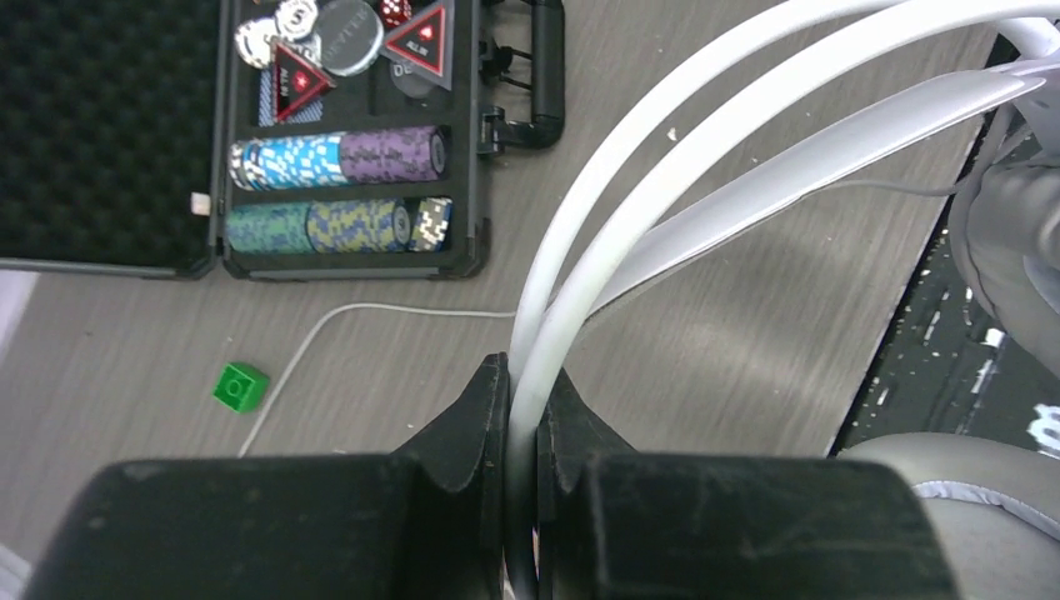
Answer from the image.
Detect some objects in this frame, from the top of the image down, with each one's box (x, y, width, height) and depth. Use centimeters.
1. black poker chip case: [0, 0, 565, 281]; 40.9 cm
2. red triangular plaque: [386, 4, 62, 72]; 40.3 cm
3. white poker chip: [235, 18, 44, 51]; 42.7 cm
4. red triangular plaque: [272, 40, 63, 82]; 41.3 cm
5. poker chip stack: [229, 126, 217, 65]; 37.9 cm
6. poker chip stack: [409, 198, 43, 54]; 37.7 cm
7. poker chip stack: [306, 199, 105, 55]; 38.4 cm
8. poker chip stack: [225, 202, 89, 53]; 39.7 cm
9. green cube: [212, 362, 58, 52]; 44.8 cm

